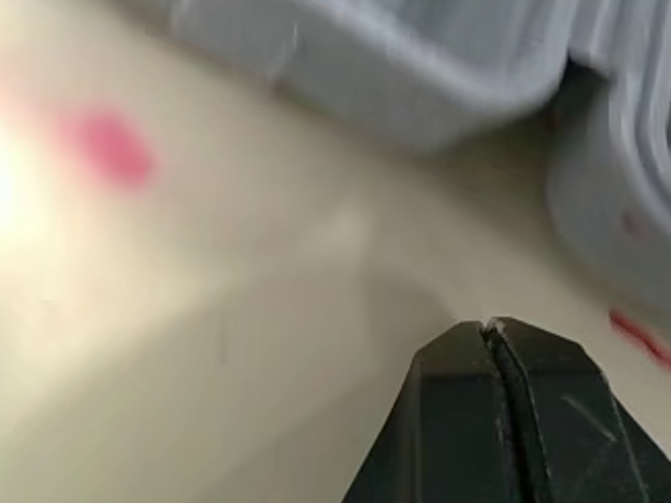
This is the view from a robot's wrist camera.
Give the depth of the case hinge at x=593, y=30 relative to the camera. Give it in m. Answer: About 0.098 meters from the camera.
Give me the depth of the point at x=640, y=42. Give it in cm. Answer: Approximately 9.9 centimeters.
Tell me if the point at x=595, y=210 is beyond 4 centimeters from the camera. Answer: Yep
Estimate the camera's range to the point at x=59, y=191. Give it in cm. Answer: That's 8.6 centimeters.
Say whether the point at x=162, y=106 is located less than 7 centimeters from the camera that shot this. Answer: Nope
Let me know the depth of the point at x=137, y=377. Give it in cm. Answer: Depth: 8.4 centimeters.
